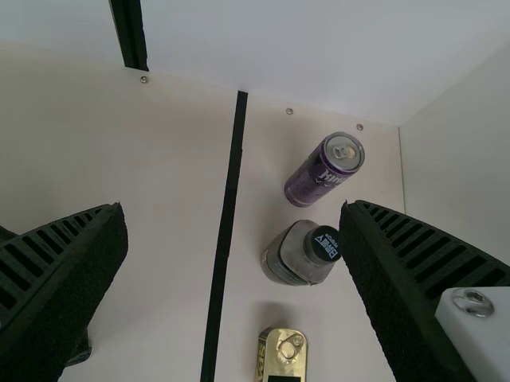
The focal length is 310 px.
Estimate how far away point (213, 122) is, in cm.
52.5
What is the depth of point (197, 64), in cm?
50.8
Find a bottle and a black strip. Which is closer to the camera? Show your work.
Bottle: pixel (297, 259), depth ≈ 34.3 cm
Black strip: pixel (233, 150), depth ≈ 51.6 cm
Comparison: 34.3 < 51.6
Answer: bottle
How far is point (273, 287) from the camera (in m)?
0.457
